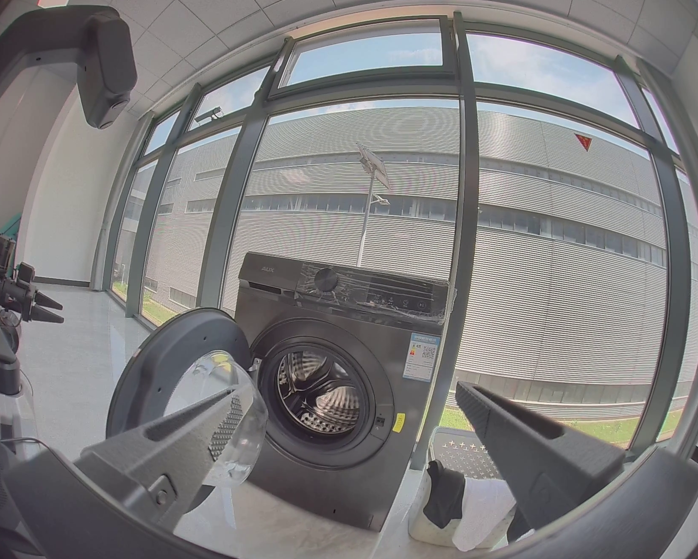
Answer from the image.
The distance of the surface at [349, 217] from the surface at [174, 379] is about 1.100 m.
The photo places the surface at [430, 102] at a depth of 1.125 m.
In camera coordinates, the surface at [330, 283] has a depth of 0.558 m.
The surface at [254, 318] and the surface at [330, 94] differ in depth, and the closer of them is the surface at [254, 318].
